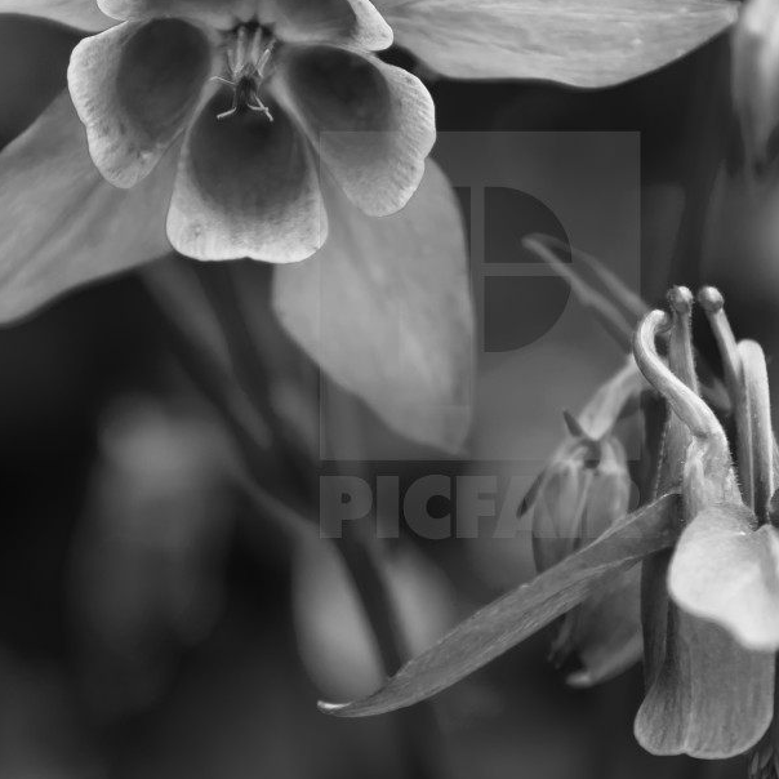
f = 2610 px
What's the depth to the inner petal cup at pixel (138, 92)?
about 20.6 cm
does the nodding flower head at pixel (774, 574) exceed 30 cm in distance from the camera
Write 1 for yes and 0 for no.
0
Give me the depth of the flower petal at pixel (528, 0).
about 19.6 cm
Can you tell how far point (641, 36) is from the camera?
about 19.3 cm
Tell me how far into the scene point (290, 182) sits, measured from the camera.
about 20.9 cm
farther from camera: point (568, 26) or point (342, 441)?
point (342, 441)
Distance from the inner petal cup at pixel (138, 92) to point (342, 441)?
about 4.7 cm
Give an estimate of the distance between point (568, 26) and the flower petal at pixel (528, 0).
about 0.4 cm
